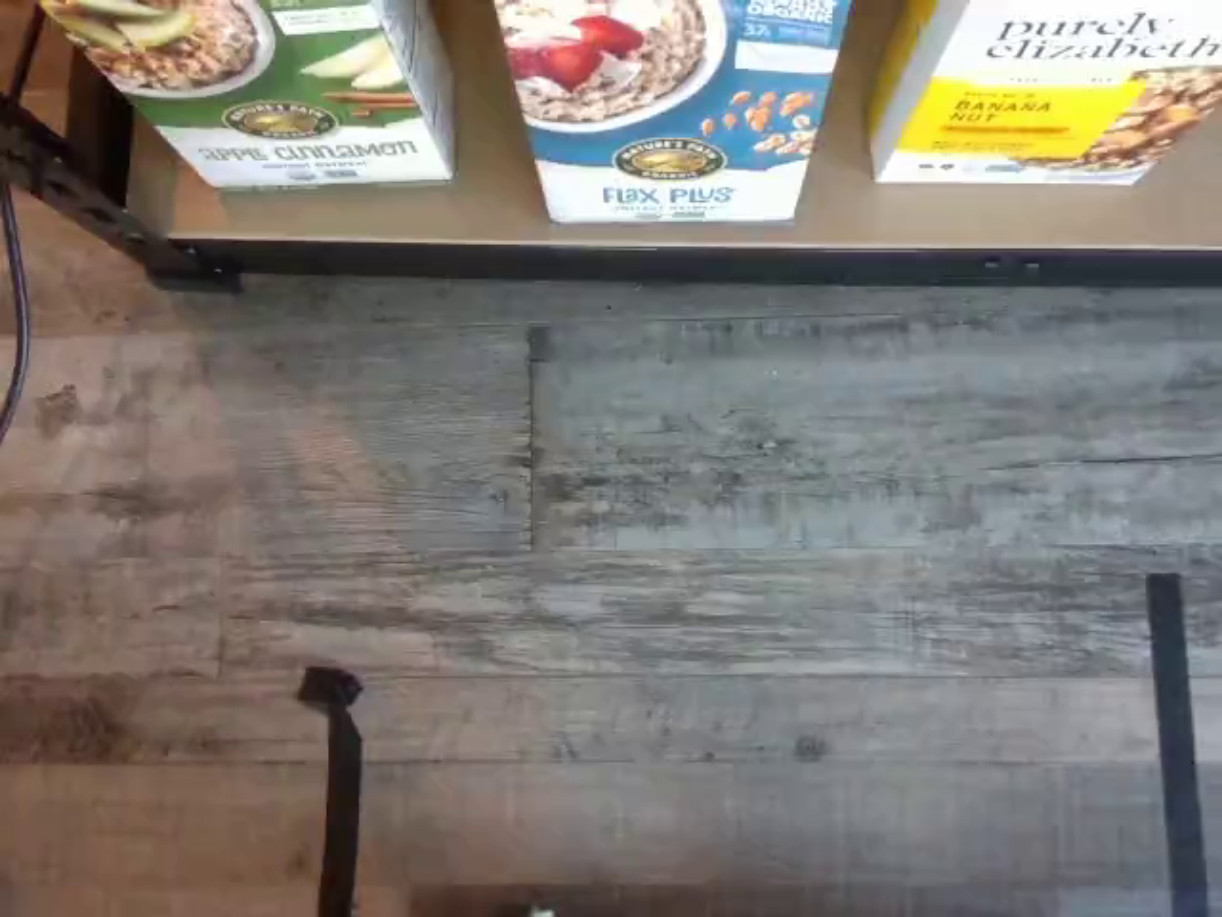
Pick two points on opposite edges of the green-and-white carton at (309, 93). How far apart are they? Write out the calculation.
Actual size ≈ 15.0 cm
Edges: (123, 93), (451, 93)
Apparent size = 451 - 123 = 328 px
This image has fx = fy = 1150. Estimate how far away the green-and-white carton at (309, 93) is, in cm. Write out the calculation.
Distance = focal length · actual size / apparent size = 1150 · 15.0 / 328 = 52.6 cm
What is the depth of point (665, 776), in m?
0.64
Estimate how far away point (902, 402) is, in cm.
65.5
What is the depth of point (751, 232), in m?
0.59
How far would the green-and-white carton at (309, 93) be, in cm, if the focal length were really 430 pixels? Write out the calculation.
Distance = focal length · actual size / apparent size = 430 · 15.0 / 328 = 19.7 cm
